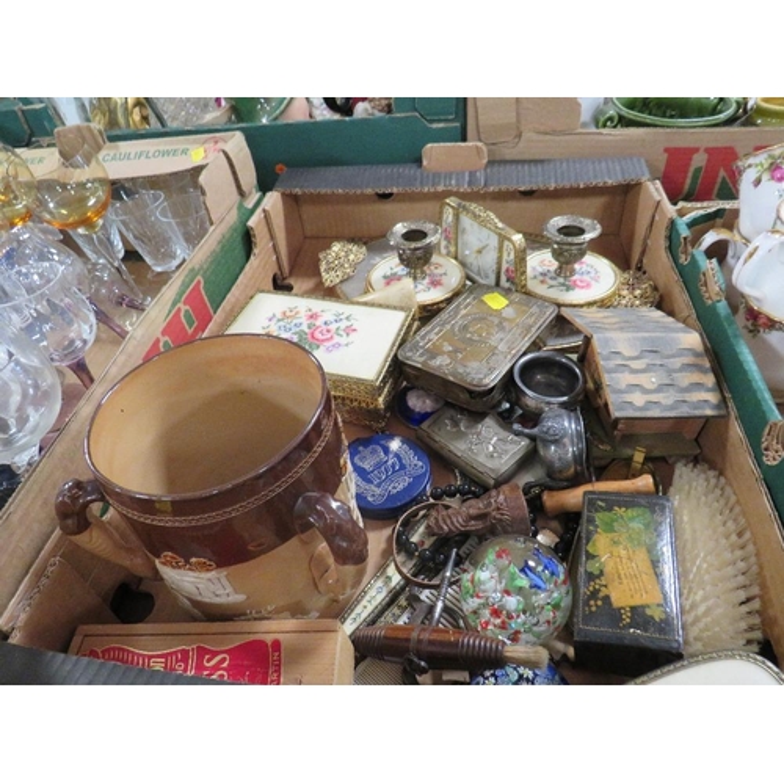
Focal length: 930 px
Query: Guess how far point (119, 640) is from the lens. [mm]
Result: About 528 mm
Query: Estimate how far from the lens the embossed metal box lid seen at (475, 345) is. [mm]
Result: About 682 mm
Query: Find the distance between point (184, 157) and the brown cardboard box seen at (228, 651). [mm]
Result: About 474 mm
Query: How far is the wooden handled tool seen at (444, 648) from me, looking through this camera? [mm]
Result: About 521 mm
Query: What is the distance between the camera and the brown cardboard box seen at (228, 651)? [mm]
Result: About 511 mm
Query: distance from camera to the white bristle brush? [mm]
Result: About 565 mm
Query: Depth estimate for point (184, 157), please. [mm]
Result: About 818 mm
